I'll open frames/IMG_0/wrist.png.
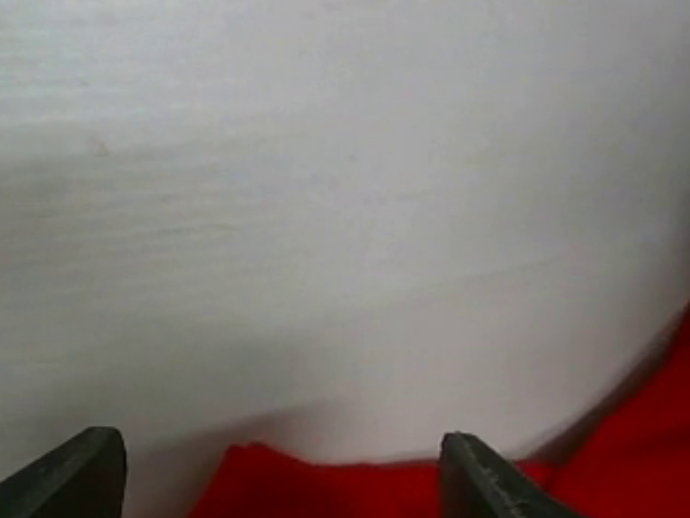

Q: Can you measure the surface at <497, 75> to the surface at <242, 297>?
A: 2.8 inches
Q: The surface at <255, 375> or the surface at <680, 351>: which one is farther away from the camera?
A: That would be the surface at <680, 351>.
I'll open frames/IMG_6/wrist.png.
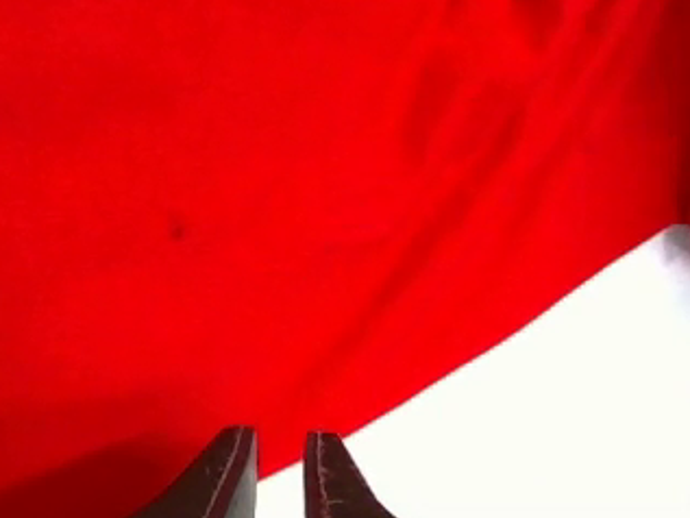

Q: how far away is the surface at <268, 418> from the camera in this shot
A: 7.5 inches or so.
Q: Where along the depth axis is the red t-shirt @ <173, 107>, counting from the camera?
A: The depth is 6.5 inches.
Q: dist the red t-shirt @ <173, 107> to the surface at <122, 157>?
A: About 0.6 inches.
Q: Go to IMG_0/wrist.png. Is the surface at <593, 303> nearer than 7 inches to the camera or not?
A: no
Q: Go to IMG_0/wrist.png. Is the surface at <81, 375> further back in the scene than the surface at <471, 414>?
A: no
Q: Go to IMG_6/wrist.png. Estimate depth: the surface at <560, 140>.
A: It's roughly 10.3 inches from the lens.
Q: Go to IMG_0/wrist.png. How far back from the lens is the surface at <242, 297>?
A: 6.8 inches from the camera.
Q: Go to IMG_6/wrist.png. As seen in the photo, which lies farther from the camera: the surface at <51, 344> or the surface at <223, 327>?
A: The surface at <223, 327>, it's more distant.
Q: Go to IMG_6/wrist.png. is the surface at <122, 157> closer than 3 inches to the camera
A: no
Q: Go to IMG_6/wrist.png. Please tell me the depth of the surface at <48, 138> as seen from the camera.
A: Approximately 5.8 inches.
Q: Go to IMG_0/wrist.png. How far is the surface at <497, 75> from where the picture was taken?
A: Roughly 7.3 inches.
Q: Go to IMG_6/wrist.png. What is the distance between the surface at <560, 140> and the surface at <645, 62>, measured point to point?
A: Best guess: 2.2 inches.
